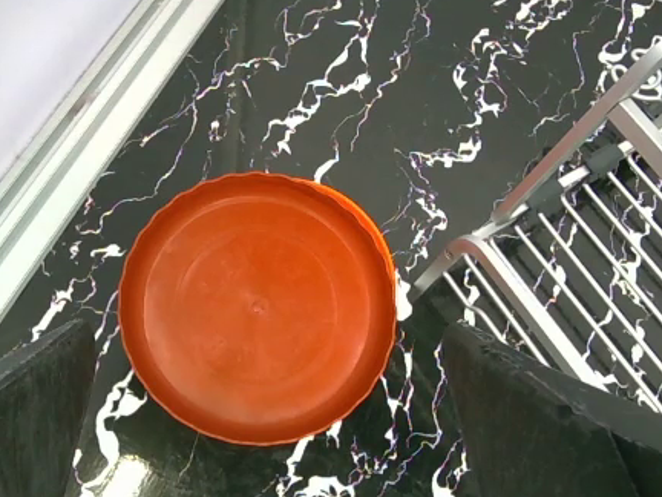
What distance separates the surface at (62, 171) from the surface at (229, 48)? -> approx. 0.174 m
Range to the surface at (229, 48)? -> approx. 0.506 m
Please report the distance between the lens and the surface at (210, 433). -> approx. 0.349 m
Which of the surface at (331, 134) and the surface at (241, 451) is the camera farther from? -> the surface at (331, 134)
